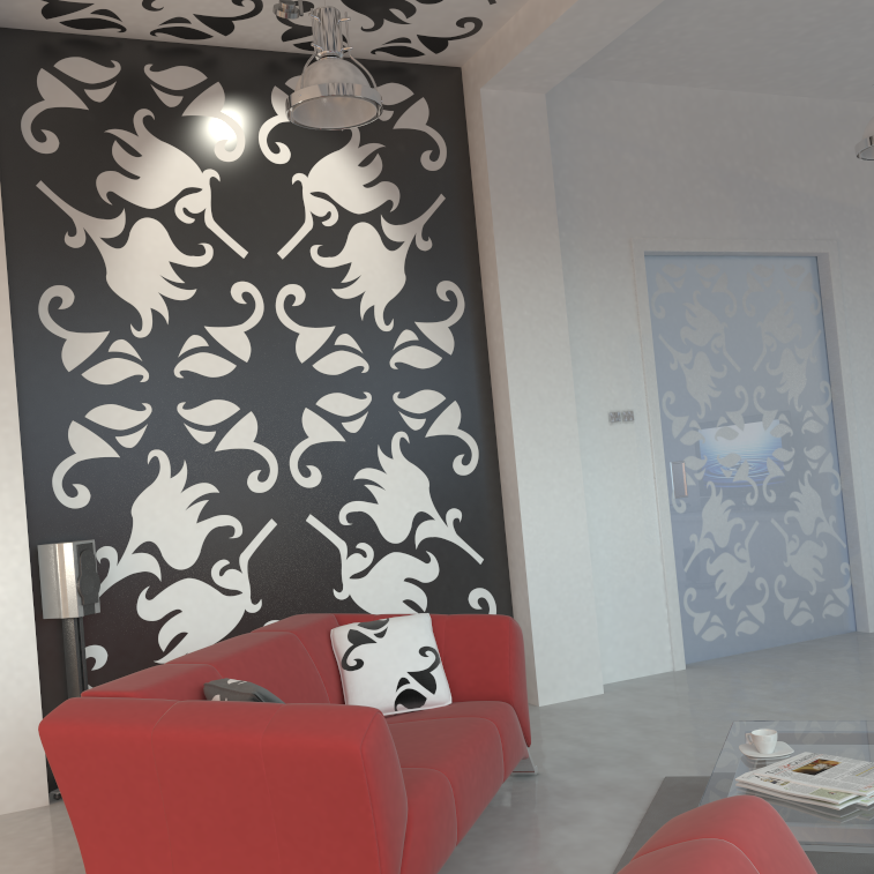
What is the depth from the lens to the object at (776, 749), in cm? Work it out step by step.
Edge pixels: (739, 749), (793, 749)
True span across the view ≈ 16.9 cm
Apparent span = 793 - 739 = 54 px
Focal length ≈ 1020 px
Distance from the camera = focal length * true span / apparent span = 1020 * 16.9 / 54 = 319.2 cm
